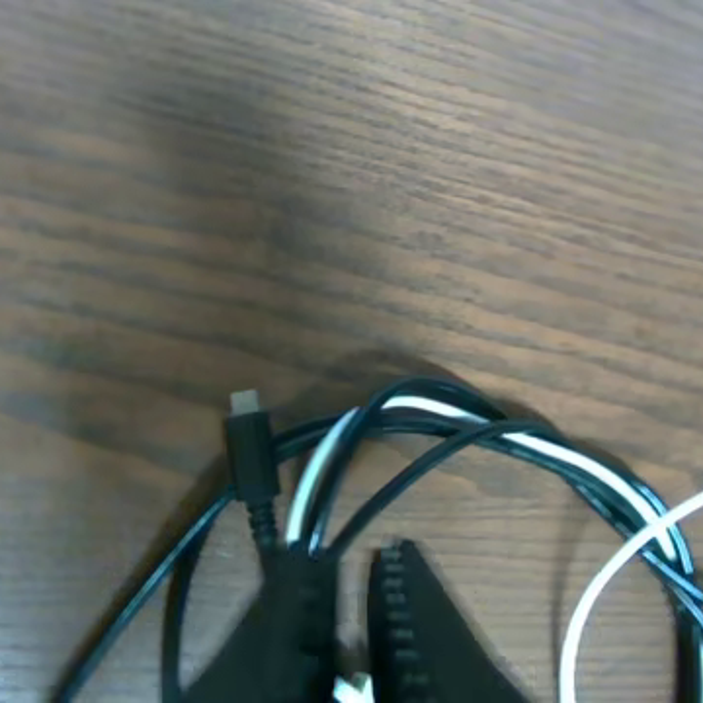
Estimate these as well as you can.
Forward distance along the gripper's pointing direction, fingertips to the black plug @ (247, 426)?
69 millimetres
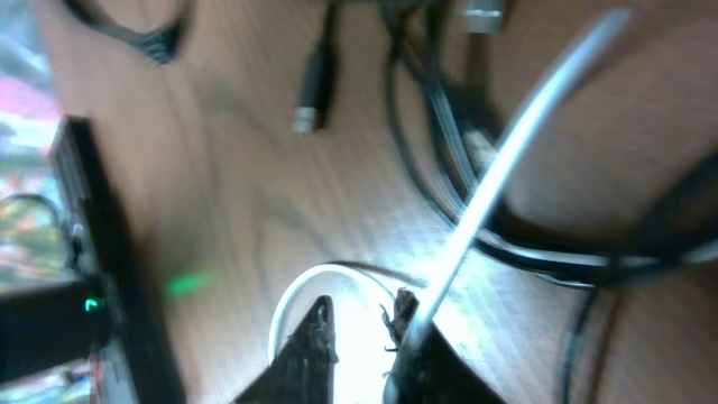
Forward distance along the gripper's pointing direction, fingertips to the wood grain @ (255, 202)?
124 millimetres
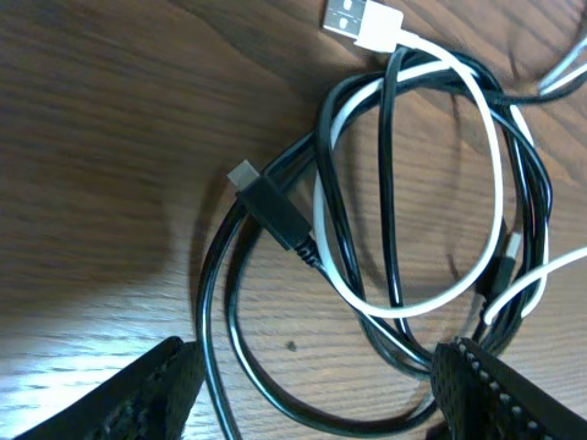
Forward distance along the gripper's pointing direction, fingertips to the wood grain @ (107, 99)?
36 millimetres
